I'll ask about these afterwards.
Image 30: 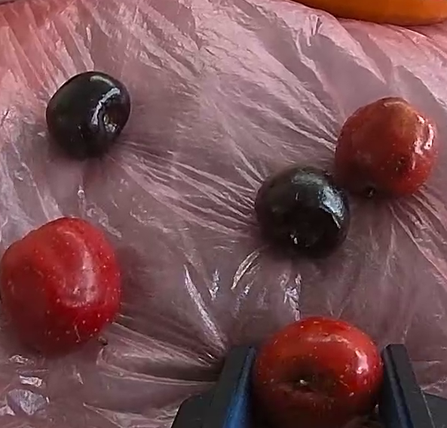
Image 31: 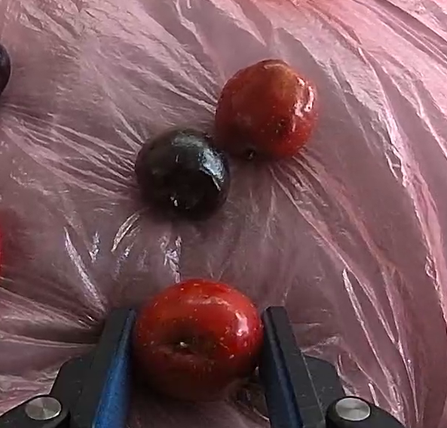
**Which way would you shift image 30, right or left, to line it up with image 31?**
left

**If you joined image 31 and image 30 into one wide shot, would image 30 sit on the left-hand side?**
yes

